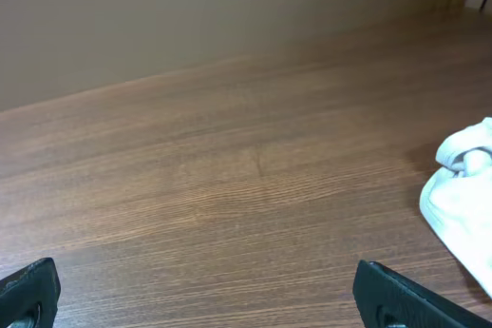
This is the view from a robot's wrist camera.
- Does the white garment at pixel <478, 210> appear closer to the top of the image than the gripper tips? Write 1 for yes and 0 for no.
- 1.
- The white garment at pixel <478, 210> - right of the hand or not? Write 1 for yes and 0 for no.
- 1
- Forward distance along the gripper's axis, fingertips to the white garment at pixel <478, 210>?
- Approx. 5.3 in.
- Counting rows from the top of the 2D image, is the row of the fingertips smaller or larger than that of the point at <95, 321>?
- Smaller.
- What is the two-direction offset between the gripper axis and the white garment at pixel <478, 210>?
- Right by 8.2 in; down by 2.5 in.
